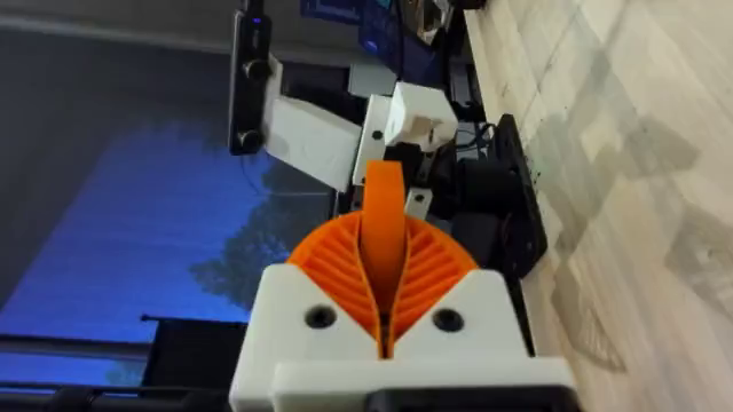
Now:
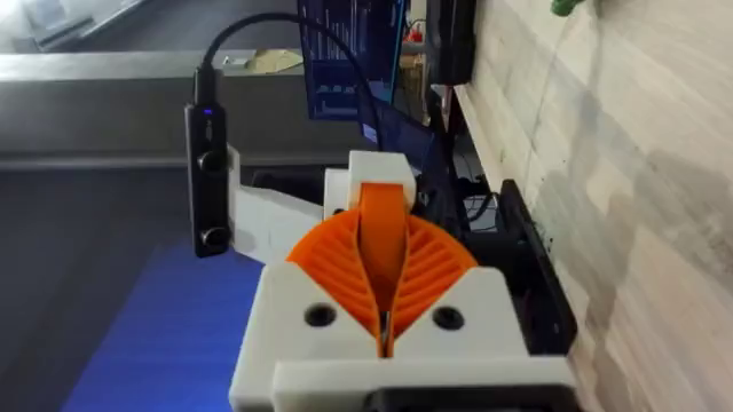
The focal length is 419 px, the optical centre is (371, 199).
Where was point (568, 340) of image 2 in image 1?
[537, 256]
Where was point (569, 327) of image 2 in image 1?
[540, 247]
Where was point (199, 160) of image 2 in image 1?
[245, 68]
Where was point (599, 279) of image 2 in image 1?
[575, 212]
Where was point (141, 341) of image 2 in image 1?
[114, 222]
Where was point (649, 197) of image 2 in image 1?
[634, 152]
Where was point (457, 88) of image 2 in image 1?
[468, 12]
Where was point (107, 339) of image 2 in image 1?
[78, 216]
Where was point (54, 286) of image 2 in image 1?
[18, 158]
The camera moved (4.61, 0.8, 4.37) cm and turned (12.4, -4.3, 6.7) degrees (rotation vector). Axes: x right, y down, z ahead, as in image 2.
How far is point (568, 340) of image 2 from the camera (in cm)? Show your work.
Same point in image 1: (537, 256)
Lens distortion: small
Without the rotation = (537, 256) rotated by (-12.4, 4.3, -6.7) degrees = (596, 332)
Shift in x = 596 - 568 = 28 px
Pixels from centre = 596 - 371 = 225 px
Depth = (focal length * move right - pixels from centre * move ahead) / shift = (419 * 4.61 - 225 * 4.37) / 28 = (1931.59 - 983.25) / 28 = 948.34 / 28 = 33.9 cm
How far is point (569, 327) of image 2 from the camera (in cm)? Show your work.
Same point in image 1: (540, 247)
Lens distortion: small
Without the rotation = (540, 247) rotated by (-12.4, 4.3, -6.7) degrees = (597, 322)
Shift in x = 597 - 569 = 28 px
Pixels from centre = 597 - 371 = 226 px
Depth = (focal length * move right - pixels from centre * move ahead) / shift = (419 * 4.61 - 226 * 4.37) / 28 = (1931.59 - 987.62) / 28 = 943.97 / 28 = 33.7 cm
